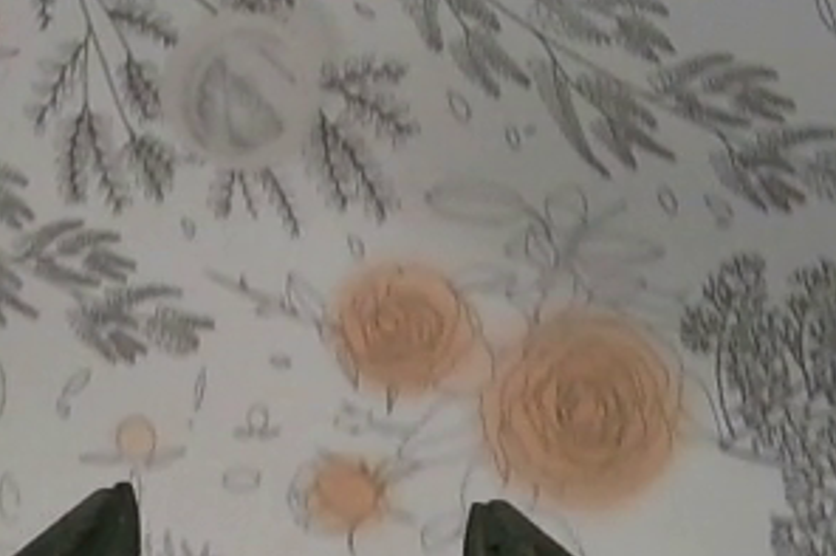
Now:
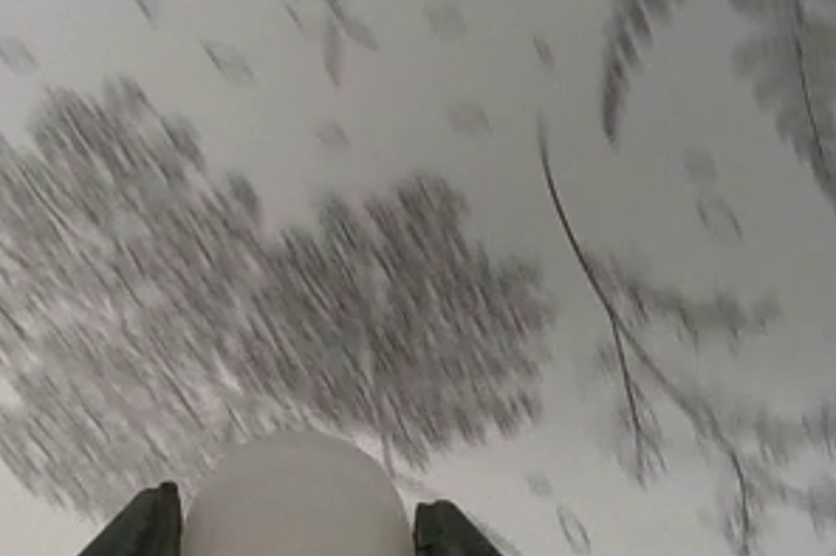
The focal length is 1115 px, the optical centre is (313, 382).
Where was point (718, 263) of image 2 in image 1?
out of view
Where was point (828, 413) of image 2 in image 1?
out of view
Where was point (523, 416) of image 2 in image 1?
out of view
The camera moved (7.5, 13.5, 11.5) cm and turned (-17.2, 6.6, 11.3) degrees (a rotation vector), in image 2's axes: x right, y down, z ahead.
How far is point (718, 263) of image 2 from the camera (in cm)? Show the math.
Same point in image 1: out of view, so can't triangulate
Depth by eye ≈ 18.1 cm
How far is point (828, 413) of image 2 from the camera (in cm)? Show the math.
Same point in image 1: out of view, so can't triangulate
Depth by eye ≈ 18.9 cm
